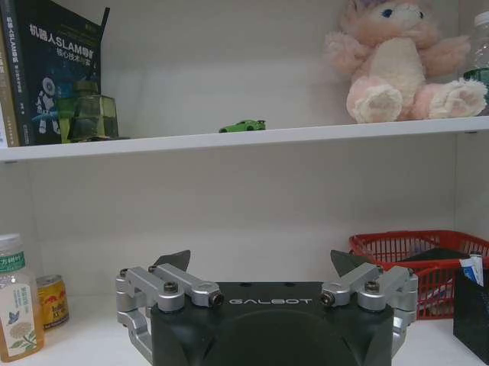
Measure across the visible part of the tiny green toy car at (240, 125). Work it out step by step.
Real span: about 7.3 cm
Edges: (223, 127), (265, 124)
Span in the image = sqrt((265 - 223)^2 + (127 - 124)^2) = 42 px
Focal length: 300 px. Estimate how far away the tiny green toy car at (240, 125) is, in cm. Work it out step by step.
Depth = focal length * real span / span in the image = 300 * 7.3 / 42 = 52.1 cm
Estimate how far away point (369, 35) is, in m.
0.545
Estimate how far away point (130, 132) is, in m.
0.665
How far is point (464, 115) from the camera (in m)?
0.440
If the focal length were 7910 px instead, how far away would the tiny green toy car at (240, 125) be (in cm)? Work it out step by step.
Depth = focal length * real span / span in the image = 7910 * 7.3 / 42 = 1374.8 cm
